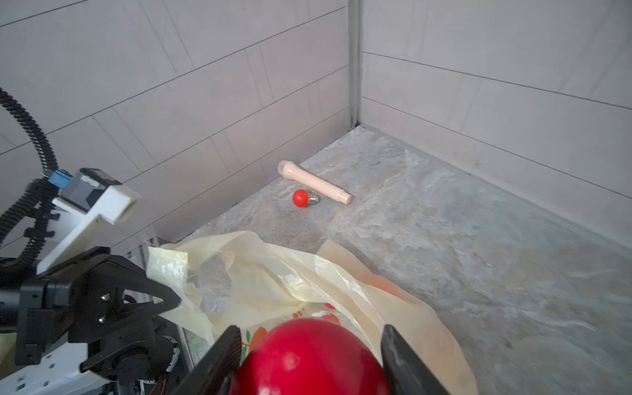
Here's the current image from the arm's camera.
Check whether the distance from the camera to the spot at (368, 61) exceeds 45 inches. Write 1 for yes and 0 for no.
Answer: 0
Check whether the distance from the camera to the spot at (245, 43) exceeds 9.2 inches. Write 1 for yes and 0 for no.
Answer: 1
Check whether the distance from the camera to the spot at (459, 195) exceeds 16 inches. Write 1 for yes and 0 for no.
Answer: 1
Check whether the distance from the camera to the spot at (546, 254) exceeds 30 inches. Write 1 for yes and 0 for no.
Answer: 0
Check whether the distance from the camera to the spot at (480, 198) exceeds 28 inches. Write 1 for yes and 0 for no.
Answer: 0
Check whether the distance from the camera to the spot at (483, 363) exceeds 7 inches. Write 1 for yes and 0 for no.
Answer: 1
